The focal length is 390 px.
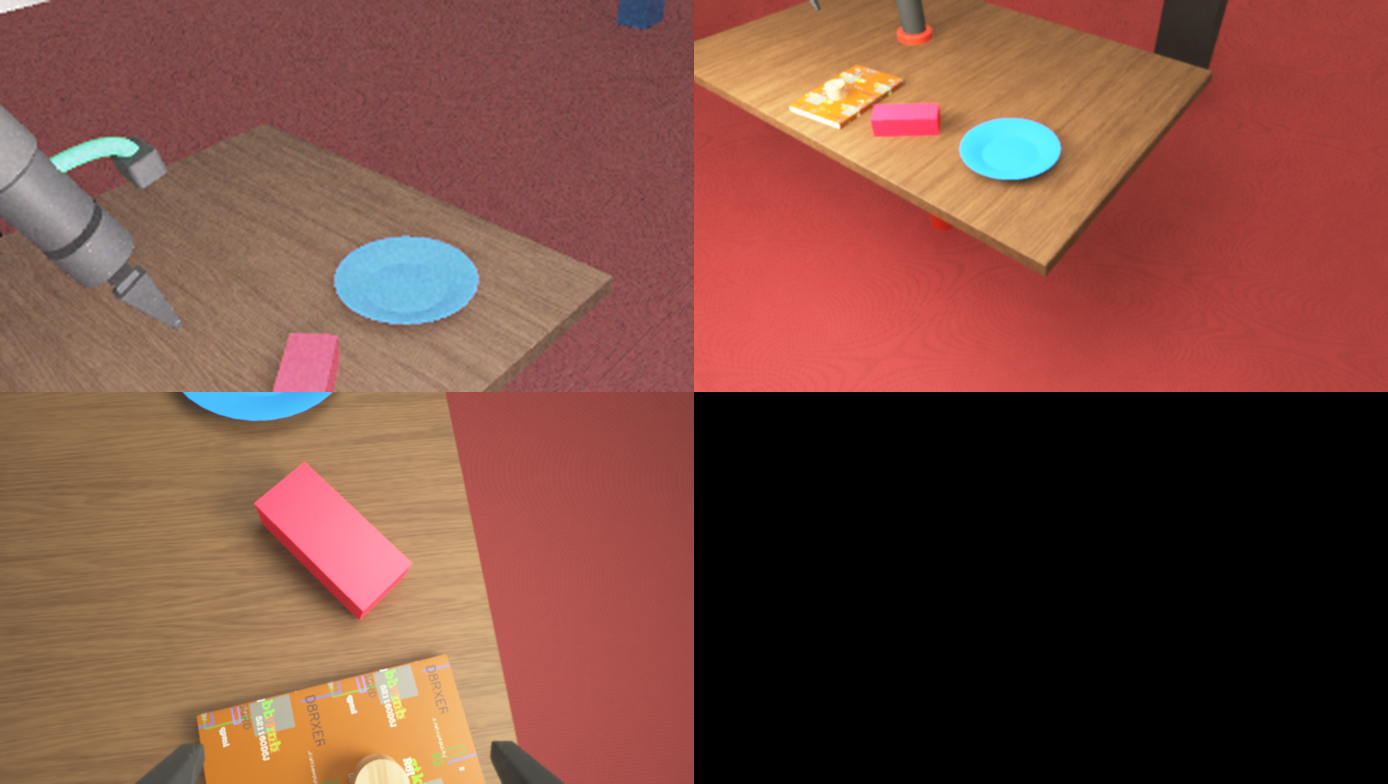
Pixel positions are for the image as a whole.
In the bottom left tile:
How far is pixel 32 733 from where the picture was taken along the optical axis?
30.4cm

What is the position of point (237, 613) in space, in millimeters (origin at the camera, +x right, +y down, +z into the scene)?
(-94, 22, 335)

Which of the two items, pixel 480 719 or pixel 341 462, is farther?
pixel 341 462

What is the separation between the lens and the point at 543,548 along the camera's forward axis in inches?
44.74

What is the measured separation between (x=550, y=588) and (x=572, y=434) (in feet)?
1.746

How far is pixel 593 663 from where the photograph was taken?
105.6 cm

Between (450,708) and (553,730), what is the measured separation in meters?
0.873

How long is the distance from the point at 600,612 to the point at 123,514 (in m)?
1.188

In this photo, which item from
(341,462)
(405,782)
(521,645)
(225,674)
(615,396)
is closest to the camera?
(405,782)

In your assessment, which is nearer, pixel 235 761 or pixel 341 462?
pixel 235 761

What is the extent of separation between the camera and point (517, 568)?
43.99 inches

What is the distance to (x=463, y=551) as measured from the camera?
1.182 ft

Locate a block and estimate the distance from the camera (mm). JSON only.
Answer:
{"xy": [332, 540], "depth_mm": 315}

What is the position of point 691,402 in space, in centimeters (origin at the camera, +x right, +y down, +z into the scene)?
(114.8, -62.1, 130.0)

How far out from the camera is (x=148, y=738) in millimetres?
307

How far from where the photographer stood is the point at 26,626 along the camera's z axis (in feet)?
1.064

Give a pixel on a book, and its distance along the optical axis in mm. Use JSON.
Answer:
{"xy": [346, 731], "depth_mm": 302}

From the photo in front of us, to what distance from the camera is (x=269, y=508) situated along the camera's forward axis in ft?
1.048

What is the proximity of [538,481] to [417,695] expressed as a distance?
1106 millimetres
